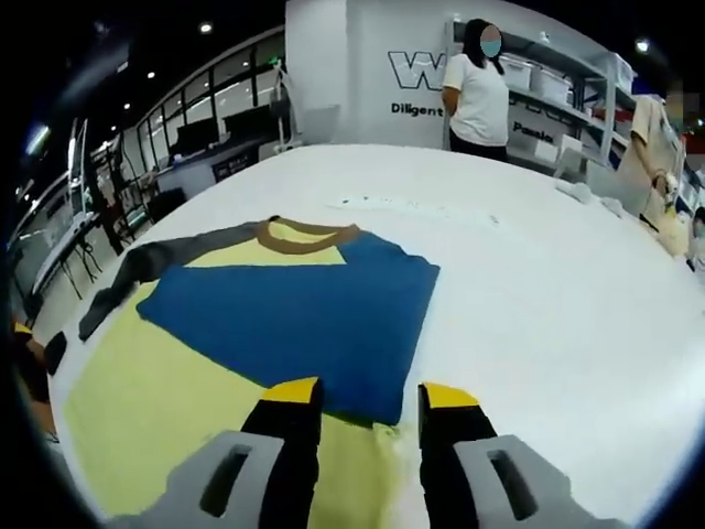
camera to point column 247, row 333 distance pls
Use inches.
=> approx. 6.3 inches
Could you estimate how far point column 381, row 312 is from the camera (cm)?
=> approx. 17.5 centimeters
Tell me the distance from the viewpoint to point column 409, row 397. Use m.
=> approx. 0.128 meters
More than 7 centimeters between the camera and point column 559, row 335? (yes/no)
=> yes
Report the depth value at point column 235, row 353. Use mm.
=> approx. 146 millimeters
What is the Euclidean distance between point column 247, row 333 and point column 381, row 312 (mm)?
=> approx. 106 millimeters
